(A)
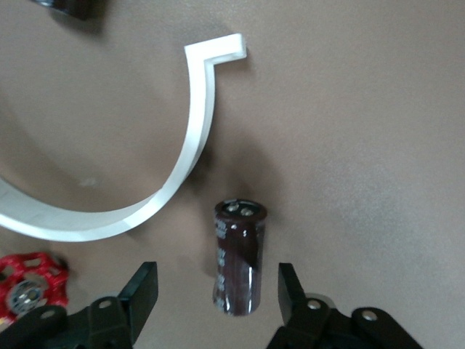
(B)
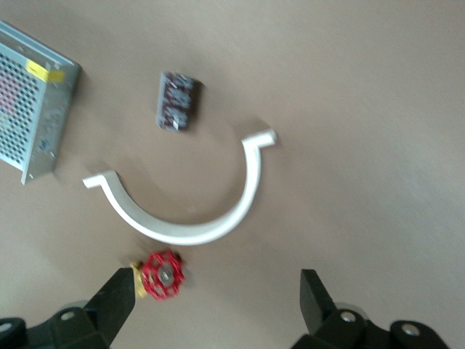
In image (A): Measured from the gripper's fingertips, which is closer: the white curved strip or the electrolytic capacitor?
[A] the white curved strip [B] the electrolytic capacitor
[B] the electrolytic capacitor
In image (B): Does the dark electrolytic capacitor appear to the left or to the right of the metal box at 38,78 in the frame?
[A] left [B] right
[B] right
